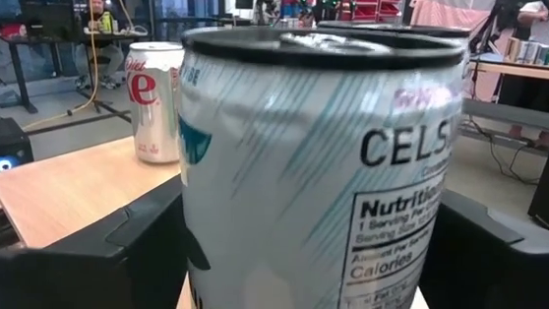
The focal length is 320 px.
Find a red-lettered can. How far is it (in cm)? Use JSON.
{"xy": [155, 57], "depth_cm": 30.2}
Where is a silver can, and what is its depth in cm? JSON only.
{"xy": [319, 112], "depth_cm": 5.1}
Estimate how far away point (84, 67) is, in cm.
375.1
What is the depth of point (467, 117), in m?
2.56
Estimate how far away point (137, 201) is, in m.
0.08
